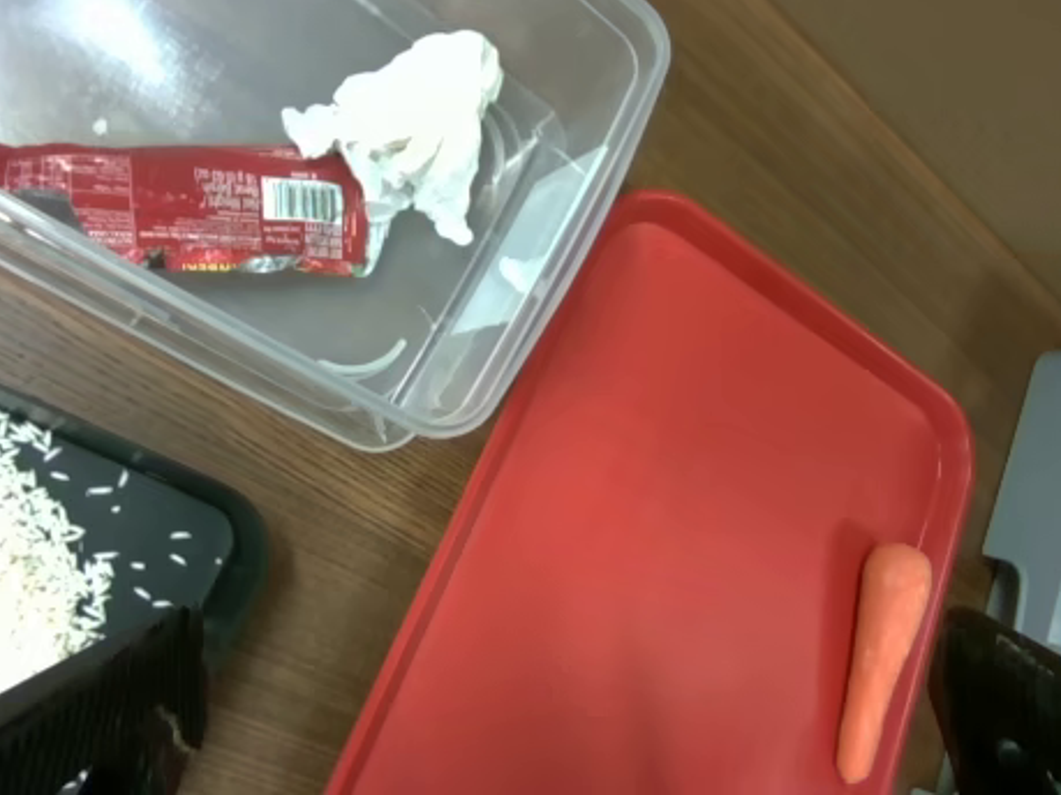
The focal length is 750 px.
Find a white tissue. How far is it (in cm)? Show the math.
Location: (414, 125)
Opposite edges: (379, 69), (471, 243)
Apparent span = √((471 − 379)² + (243 − 69)²) = 197 px
Physical span ≈ 8.0 cm
Distance = focal length × physical span ÷ apparent span = 750 × 8.0 ÷ 197 = 30.5 cm
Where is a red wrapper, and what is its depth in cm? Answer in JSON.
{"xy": [183, 202], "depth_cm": 27.5}
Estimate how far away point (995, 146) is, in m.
0.468
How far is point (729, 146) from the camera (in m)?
0.429
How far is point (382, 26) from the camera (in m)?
0.341
